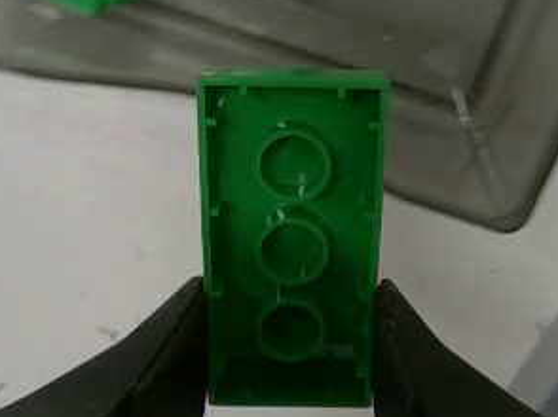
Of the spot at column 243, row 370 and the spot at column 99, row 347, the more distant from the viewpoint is the spot at column 99, row 347.
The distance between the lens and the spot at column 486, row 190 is 190mm.
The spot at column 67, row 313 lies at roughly 284mm from the camera.
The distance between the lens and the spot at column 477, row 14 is 219mm.
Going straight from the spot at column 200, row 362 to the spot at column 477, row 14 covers 143mm.
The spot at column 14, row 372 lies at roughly 299mm from the camera.
